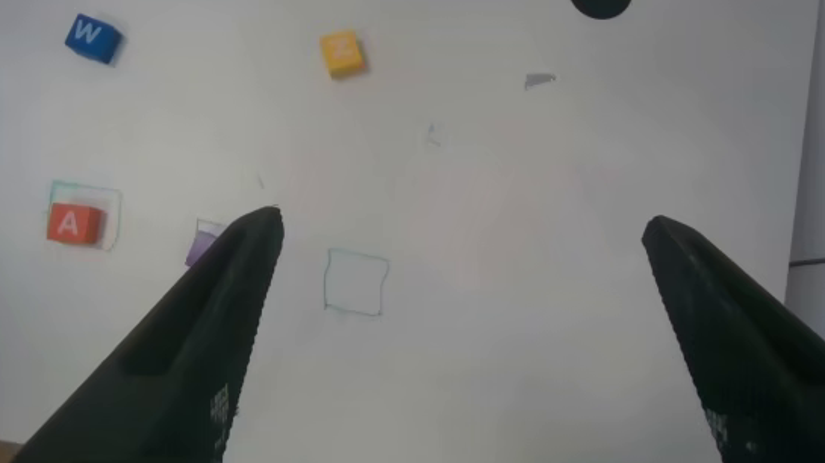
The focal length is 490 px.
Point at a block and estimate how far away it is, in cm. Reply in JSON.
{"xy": [93, 40], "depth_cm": 39.6}
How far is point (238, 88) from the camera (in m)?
0.414
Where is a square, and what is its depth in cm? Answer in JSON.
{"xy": [356, 273], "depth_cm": 40.4}
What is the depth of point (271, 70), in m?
0.417
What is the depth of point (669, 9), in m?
0.437
